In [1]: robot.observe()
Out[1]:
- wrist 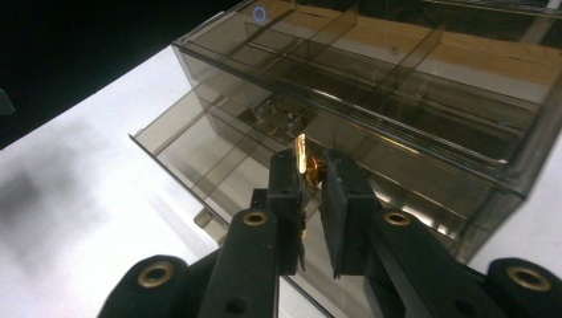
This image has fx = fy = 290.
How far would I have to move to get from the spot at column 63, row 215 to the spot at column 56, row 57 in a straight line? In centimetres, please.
28.6
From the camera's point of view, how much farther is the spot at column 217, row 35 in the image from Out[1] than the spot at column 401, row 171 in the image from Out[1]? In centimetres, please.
10.4
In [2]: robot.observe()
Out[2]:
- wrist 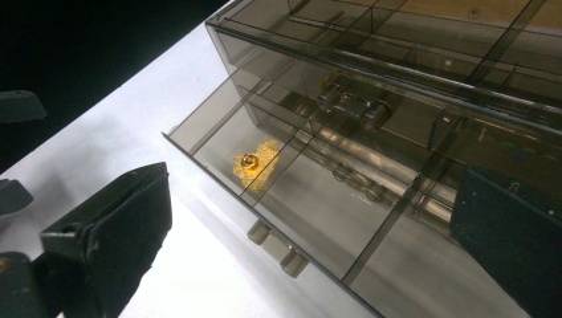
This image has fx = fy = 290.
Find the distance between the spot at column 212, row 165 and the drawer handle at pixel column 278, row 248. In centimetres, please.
13.2
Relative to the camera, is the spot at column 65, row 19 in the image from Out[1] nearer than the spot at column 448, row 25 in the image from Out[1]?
no
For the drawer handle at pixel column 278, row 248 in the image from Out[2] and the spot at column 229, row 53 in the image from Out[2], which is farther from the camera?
spot at column 229, row 53 in the image from Out[2]
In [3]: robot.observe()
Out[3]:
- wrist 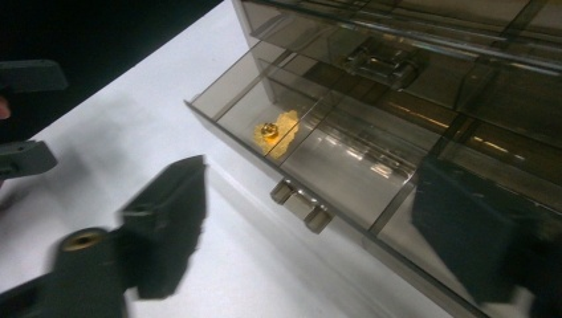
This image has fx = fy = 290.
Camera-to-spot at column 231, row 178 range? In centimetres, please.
23.1
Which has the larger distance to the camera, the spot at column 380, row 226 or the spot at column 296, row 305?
spot at column 296, row 305
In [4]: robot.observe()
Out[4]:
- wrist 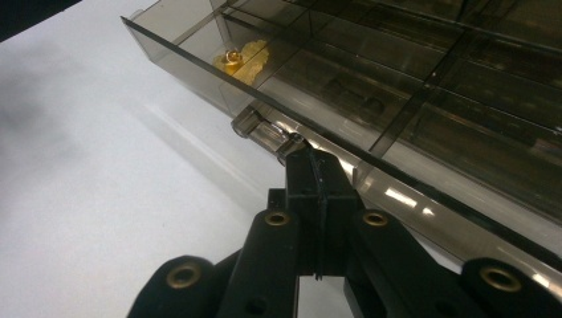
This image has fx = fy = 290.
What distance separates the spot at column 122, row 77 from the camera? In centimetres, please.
23.2
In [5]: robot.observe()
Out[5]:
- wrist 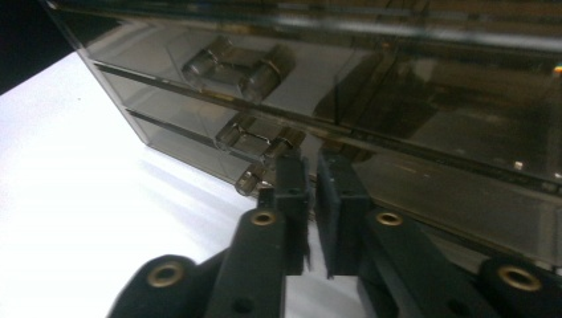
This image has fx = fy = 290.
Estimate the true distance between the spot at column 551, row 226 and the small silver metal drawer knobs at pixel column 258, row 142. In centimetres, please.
8.7
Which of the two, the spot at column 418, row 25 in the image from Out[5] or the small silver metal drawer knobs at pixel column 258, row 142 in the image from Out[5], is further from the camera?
small silver metal drawer knobs at pixel column 258, row 142 in the image from Out[5]
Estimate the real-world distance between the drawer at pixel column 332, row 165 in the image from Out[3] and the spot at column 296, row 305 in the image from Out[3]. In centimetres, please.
9.8
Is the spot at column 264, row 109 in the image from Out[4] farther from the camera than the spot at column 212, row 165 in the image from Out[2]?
no
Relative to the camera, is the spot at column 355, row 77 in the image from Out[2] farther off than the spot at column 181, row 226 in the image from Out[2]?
no
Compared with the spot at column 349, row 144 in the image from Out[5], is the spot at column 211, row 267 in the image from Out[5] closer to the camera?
yes
